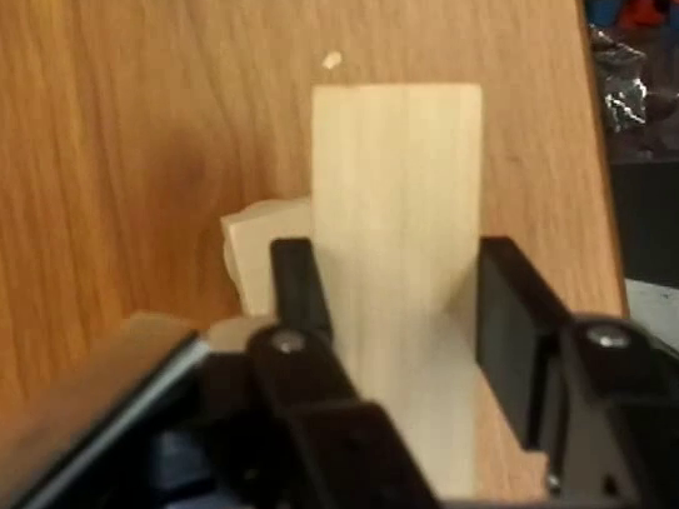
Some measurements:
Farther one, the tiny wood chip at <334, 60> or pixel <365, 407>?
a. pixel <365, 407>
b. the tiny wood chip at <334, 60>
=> b
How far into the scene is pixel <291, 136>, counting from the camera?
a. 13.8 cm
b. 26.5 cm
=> b
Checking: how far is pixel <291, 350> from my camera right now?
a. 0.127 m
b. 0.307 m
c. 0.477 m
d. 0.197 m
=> a
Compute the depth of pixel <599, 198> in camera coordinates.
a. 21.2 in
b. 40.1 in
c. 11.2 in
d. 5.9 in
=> c
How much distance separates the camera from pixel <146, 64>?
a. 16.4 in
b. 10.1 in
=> b
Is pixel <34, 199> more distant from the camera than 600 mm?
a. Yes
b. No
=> b
